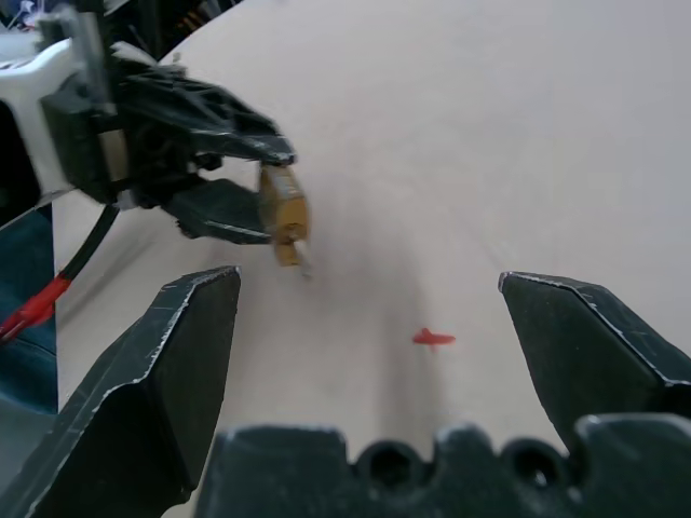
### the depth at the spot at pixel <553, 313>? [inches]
roughly 3.2 inches

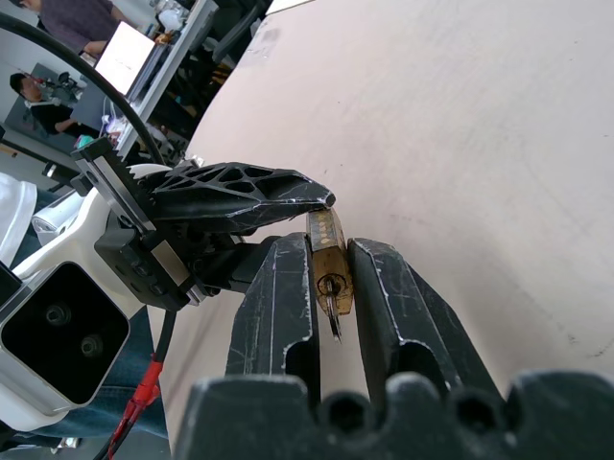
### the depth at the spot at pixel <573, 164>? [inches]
roughly 5.2 inches

